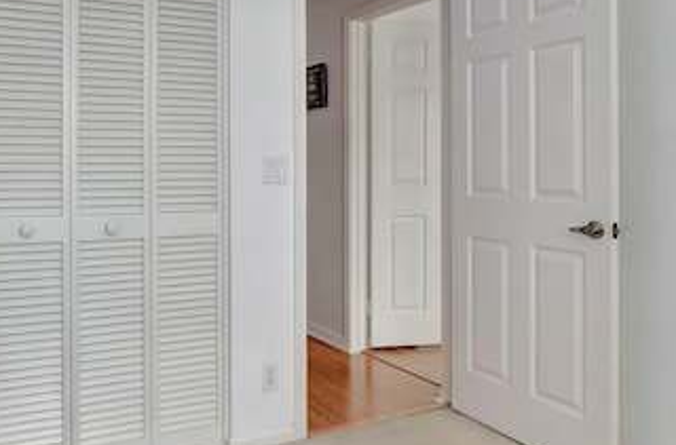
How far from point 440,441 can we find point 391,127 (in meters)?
1.99

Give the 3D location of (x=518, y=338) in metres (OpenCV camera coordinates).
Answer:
(0.73, 0.47, 2.78)

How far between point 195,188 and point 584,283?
1.50m

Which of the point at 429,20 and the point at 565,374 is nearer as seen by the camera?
the point at 565,374

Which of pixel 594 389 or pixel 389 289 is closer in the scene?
pixel 594 389

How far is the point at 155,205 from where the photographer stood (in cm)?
243

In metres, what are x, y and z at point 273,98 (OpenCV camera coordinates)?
(-0.27, -0.52, 2.63)

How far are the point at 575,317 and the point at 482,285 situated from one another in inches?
19.3

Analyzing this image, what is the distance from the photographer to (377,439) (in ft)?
9.24

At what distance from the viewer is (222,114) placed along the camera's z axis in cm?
253

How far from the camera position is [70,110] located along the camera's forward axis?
224 cm

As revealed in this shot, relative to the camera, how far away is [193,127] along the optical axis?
2491 millimetres

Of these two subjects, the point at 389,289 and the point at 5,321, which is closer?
the point at 5,321

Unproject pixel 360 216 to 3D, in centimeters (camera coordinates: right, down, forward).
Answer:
(13, -5, 408)

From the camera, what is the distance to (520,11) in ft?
8.69

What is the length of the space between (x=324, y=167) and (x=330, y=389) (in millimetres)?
1523

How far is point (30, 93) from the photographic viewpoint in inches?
85.1

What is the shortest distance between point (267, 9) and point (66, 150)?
0.98 meters

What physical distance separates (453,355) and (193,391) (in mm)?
1263

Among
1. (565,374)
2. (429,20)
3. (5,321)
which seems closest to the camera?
(5,321)

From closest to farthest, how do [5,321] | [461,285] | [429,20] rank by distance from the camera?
1. [5,321]
2. [461,285]
3. [429,20]

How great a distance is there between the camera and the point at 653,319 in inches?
97.0

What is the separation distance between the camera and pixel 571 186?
2505 mm
